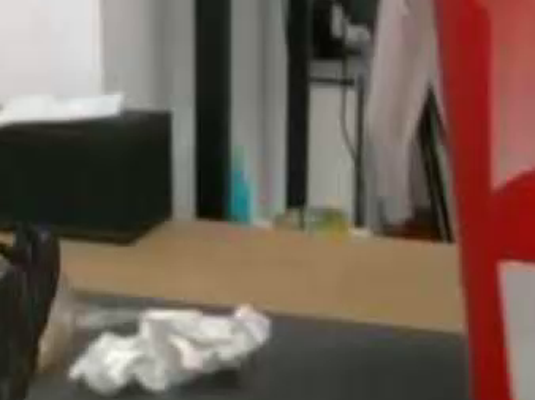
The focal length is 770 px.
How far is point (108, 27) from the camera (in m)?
0.990
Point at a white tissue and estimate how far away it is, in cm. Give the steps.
Location: (176, 348)
Edge pixels: (81, 355), (263, 344)
Apparent size = sqrt((263 - 81)^2 + (355 - 344)^2) = 182 px
True size ≈ 12.5 cm
Depth = focal length * true size / apparent size = 770 * 12.5 / 182 = 52.9 cm
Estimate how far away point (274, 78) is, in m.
1.587
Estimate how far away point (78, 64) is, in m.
0.976
